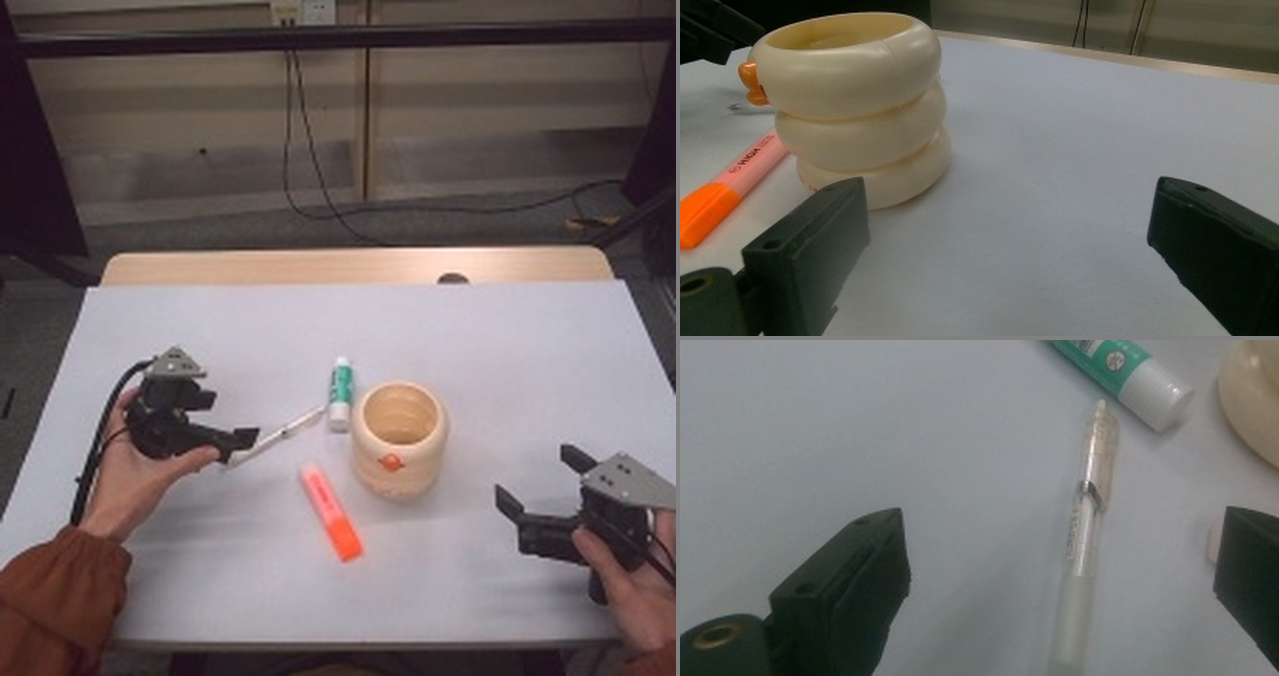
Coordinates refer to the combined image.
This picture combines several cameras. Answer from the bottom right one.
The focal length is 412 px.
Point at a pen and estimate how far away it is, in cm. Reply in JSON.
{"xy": [1083, 552], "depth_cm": 16.7}
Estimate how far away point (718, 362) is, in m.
0.195
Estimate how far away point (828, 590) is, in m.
0.065
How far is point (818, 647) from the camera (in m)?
0.064
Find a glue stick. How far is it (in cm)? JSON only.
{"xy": [1111, 355], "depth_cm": 19.6}
